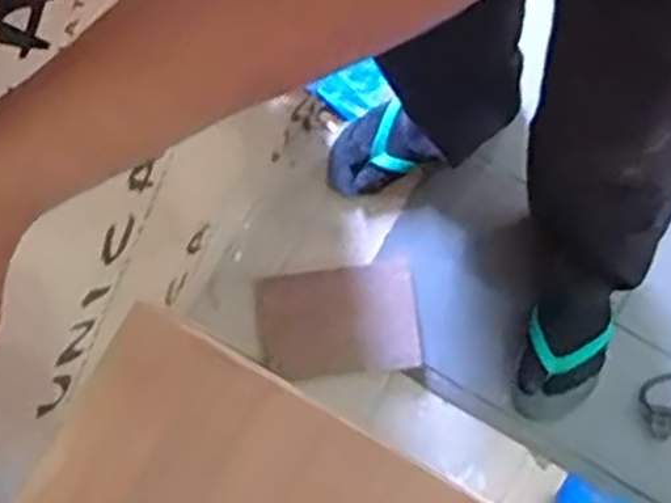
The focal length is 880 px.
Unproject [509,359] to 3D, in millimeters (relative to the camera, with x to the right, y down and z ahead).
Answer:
(231, 144, 1180)

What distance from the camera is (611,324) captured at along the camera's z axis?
3.841ft

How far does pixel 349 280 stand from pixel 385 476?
856 mm

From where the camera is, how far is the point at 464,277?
1194mm

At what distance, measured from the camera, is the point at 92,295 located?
80.6 cm

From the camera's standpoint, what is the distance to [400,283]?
1.199 metres

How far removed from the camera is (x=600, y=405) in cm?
116.9

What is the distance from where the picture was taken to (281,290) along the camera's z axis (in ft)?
3.999

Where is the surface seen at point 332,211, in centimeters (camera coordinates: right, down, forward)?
(-0.5, -5.6, 123.6)

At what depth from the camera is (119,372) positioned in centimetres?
37.1

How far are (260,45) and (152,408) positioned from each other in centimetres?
15.6

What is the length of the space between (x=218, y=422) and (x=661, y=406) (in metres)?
0.944

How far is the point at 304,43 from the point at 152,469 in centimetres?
18.3

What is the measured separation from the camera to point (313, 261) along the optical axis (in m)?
1.226

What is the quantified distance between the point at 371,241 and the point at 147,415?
0.871m

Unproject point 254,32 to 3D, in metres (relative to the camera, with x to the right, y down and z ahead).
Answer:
(-0.030, -0.081, 0.324)

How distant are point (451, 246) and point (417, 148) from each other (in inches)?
5.78

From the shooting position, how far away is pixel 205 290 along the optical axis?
1.219 metres
